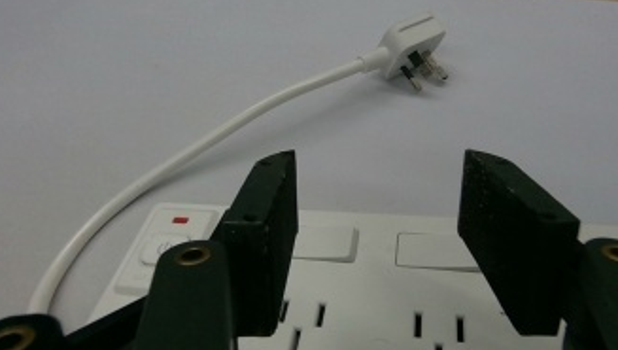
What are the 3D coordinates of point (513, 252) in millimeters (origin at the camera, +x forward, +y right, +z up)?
(76, 39, -15)

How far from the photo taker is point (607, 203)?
0.168m

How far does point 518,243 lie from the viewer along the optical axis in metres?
0.074

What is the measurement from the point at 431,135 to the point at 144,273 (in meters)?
0.149

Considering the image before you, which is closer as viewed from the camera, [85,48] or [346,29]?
[346,29]

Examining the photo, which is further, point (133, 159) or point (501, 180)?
point (133, 159)

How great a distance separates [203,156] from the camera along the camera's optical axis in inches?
9.29

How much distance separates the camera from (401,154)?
0.210 metres

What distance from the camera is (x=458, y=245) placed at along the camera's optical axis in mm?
142

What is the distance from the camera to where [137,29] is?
365 mm

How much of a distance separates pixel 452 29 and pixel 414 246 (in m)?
0.199

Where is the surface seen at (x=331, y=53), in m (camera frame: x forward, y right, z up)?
(0.284, 0.016, 0.085)

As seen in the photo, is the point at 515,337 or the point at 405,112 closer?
the point at 515,337

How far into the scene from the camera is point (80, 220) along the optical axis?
220 millimetres

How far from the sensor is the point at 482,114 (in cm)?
21.8

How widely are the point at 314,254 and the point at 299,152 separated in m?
0.085

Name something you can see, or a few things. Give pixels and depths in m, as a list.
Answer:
- plug (412, 46): 0.222 m

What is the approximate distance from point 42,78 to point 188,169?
188 millimetres
